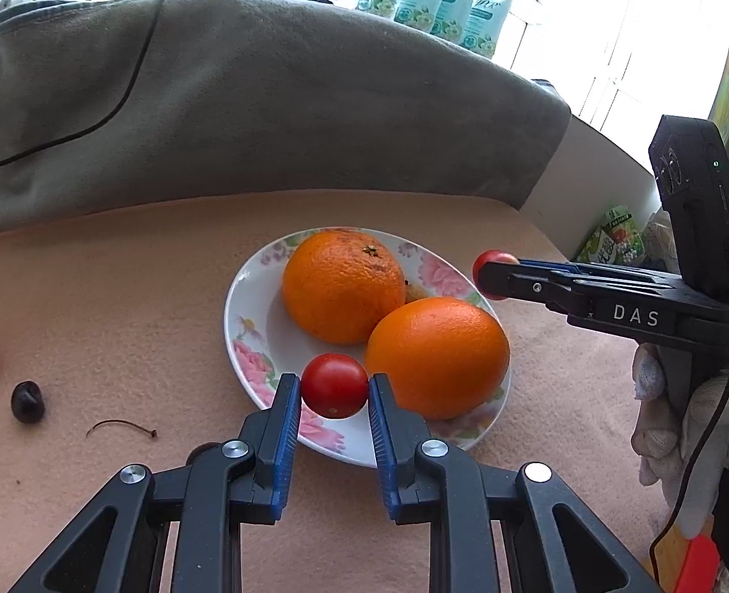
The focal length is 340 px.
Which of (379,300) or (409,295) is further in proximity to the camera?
(409,295)

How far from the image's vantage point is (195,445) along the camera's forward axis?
146 mm

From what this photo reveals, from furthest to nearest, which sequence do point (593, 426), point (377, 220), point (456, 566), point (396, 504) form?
1. point (377, 220)
2. point (593, 426)
3. point (396, 504)
4. point (456, 566)

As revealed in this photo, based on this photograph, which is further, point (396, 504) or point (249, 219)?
point (249, 219)

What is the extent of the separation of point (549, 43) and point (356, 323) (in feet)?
5.52

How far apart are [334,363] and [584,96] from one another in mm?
2077

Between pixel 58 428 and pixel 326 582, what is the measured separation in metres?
0.16

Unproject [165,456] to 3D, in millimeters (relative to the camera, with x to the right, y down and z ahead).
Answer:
(-98, 80, 136)

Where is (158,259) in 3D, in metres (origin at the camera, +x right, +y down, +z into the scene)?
(-0.151, -0.028, 0.219)

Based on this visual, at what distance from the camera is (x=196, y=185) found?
0.24m

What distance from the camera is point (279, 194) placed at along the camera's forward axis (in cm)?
29.5

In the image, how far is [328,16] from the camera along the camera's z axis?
0.648ft

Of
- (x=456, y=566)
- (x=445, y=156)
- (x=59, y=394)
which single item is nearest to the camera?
(x=456, y=566)

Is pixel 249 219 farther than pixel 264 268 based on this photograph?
Yes

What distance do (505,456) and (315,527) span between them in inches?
4.83

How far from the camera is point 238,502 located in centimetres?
6.3

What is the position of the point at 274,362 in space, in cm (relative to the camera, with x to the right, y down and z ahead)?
(-4.8, 3.6, 17.7)

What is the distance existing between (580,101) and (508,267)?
194.6cm

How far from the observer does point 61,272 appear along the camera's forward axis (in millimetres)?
181

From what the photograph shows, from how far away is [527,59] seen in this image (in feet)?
3.56

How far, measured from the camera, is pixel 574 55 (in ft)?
3.74

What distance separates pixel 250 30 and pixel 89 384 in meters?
0.25

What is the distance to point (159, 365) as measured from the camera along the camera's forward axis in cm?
16.8
